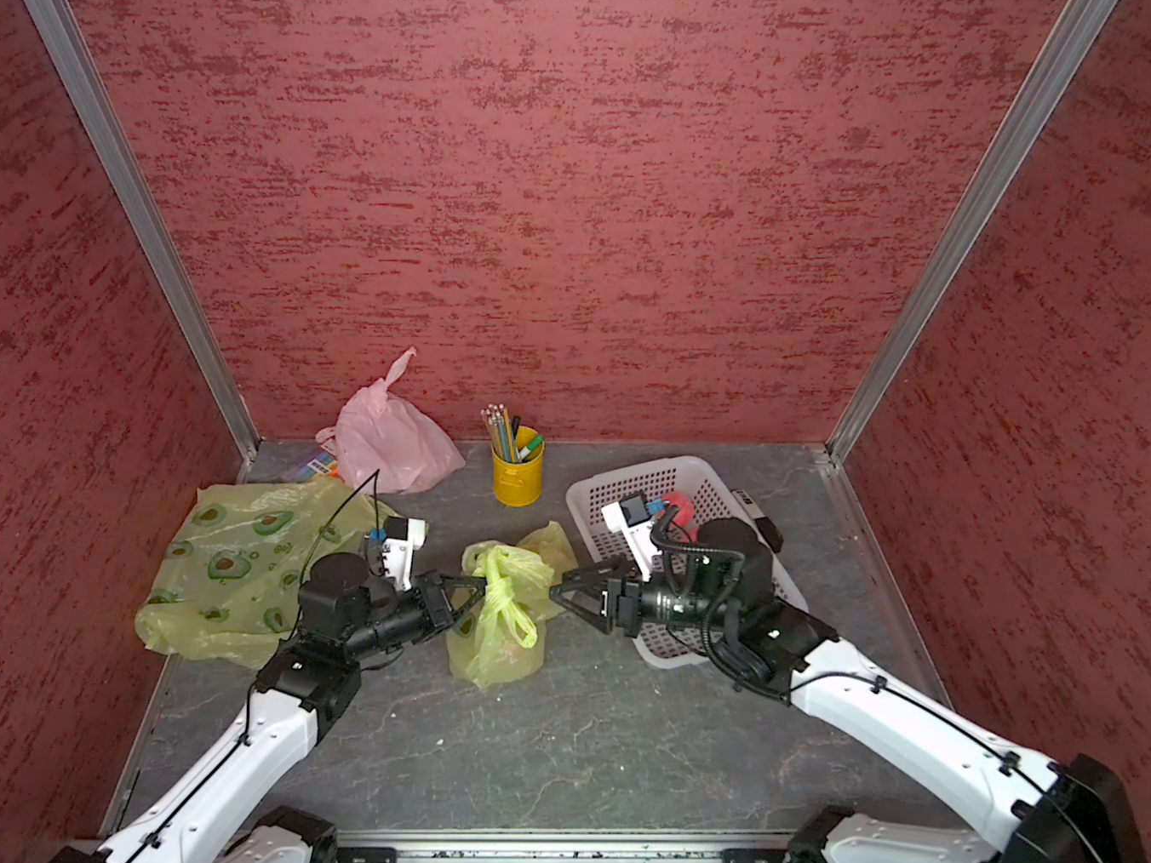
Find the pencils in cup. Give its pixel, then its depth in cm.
(503, 429), 104.0 cm
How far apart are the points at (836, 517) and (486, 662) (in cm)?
74.2
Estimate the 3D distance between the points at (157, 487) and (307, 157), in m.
0.541
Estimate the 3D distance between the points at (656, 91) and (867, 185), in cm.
34.5
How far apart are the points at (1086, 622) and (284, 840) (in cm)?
94.3
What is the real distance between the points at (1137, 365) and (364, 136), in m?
0.955
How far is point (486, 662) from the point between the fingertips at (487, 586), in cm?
10.0
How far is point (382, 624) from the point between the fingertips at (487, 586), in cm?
14.5
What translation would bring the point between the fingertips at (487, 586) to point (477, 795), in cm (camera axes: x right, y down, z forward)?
-1.7, 28.9, 6.8
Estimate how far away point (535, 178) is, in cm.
85.9
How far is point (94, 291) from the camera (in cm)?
81.8
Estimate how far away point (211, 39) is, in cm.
74.3
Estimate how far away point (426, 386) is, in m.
1.165
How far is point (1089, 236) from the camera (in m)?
0.733
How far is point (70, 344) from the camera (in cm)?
76.9
